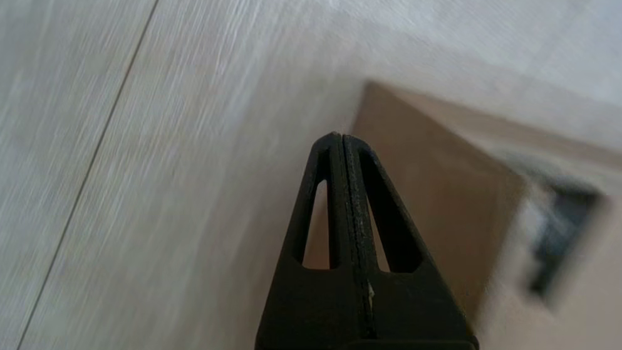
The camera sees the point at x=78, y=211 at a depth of 24 centimeters.
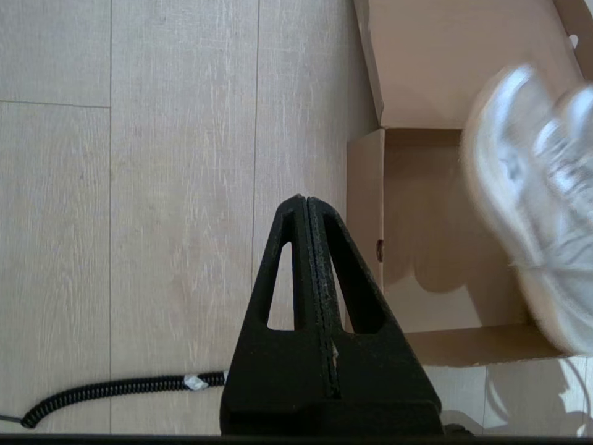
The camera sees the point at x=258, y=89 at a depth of 60 centimeters.
